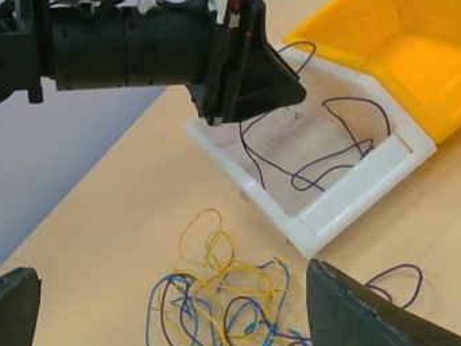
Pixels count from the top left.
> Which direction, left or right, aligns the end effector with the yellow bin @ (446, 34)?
Right, I think.
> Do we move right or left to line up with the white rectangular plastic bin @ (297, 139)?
From what I can see, right.
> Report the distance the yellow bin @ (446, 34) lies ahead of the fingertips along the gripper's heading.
About 0.331 metres.
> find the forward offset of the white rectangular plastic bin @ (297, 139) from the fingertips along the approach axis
0.294 metres more.
